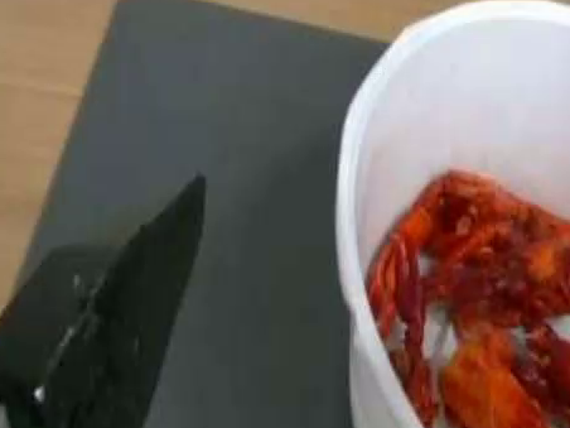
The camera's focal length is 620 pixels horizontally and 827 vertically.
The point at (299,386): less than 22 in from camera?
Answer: yes
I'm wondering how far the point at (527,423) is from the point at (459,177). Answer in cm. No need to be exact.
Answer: 10 cm
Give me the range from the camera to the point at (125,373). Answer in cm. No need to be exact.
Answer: 10 cm
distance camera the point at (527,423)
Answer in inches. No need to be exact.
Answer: 9 in
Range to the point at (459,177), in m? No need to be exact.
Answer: 0.30 m
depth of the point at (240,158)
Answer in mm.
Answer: 349 mm
